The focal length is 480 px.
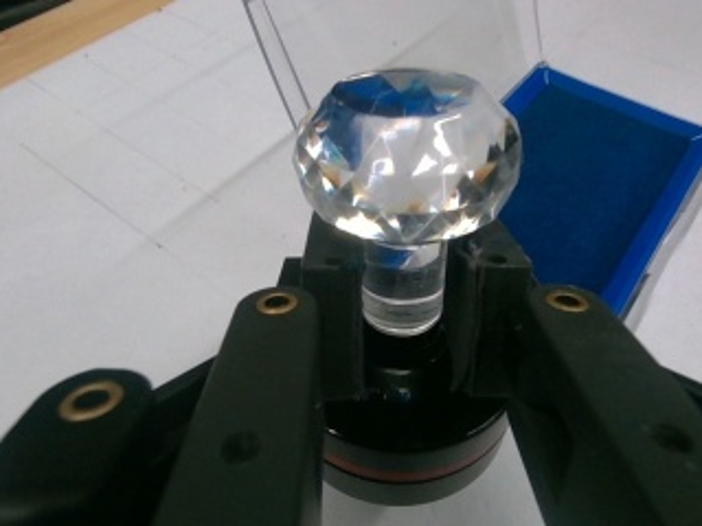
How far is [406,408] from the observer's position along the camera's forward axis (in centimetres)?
9.9

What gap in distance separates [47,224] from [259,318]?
168 millimetres

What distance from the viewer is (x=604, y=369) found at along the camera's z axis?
0.206ft

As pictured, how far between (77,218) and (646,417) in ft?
0.695

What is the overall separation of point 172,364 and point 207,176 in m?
0.089

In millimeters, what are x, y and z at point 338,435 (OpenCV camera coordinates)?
(-2, 35, 97)

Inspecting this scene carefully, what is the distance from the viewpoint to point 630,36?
263 mm

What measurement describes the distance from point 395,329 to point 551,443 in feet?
0.144

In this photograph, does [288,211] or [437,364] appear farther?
[288,211]

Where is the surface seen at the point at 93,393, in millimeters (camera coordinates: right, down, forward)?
(-33, 17, 63)

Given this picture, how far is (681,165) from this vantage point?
0.599 ft

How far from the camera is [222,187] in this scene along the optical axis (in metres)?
0.208

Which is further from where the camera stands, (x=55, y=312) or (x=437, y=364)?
(x=55, y=312)

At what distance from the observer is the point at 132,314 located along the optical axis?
0.173 m

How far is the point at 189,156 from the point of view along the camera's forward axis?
221mm

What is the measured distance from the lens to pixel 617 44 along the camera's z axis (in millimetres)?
259

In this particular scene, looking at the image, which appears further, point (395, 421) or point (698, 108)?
point (698, 108)
